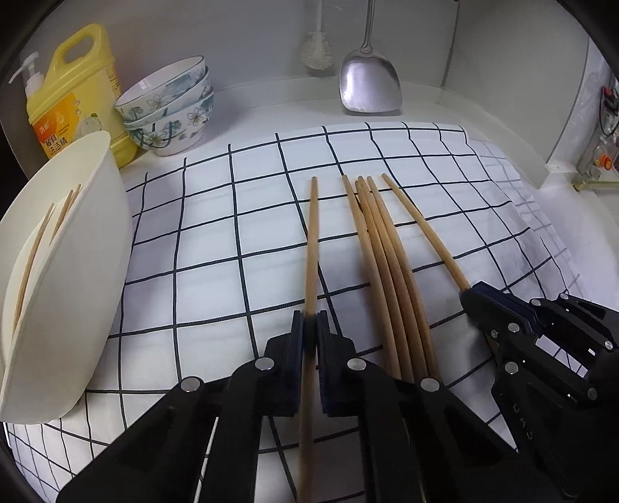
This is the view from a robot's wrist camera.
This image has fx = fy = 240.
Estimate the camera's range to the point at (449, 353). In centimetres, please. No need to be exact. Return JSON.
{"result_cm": 12}
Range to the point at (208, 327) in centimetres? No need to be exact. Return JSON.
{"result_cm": 12}
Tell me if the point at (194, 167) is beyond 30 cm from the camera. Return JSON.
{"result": false}
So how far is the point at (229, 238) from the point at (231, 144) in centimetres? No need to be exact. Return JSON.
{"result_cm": 11}
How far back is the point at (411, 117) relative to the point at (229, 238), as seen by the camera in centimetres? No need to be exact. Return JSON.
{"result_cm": 14}
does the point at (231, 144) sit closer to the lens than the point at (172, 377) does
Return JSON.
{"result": false}
